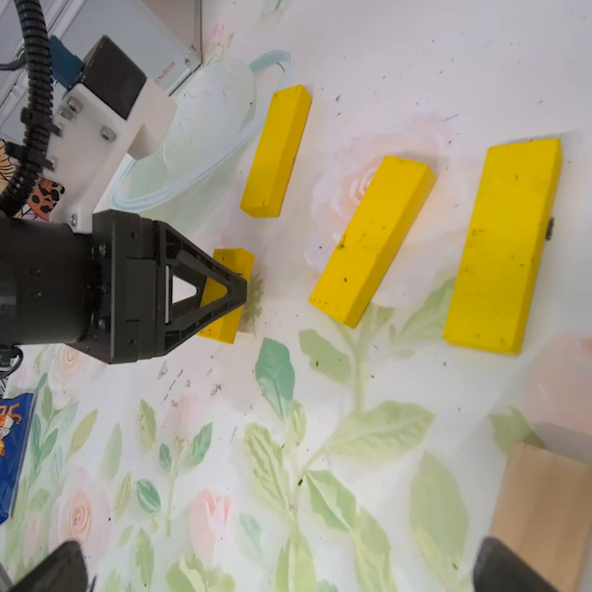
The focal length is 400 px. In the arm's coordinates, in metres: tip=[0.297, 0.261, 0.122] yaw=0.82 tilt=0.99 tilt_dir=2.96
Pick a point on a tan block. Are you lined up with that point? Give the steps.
Tan block: pixel (544, 508)
Where the gripper would land, going straight down: (442, 514)
Gap right in the image: about 0.041 m
Gap up in the image: about 0.006 m
Image right, in the arm's axes = (cos(yaw), sin(yaw)) = (cos(0.82), sin(0.82)) = (0.682, 0.731)
Image up, in the arm's axes = (-sin(yaw), cos(yaw)) = (-0.731, 0.682)
Move = gap right * image right + gap up * image up = 0.041 * (0.682, 0.731) + 0.006 * (-0.731, 0.682) = (0.024, 0.034) m
New position = tip + move = (0.297, 0.261) + (0.024, 0.034) = (0.321, 0.295) m
Distance to move = sqrt(0.024^2 + 0.034^2) = 0.042 m
Lined up (within 0.02 m)? 0.042 >= 0.02, so no
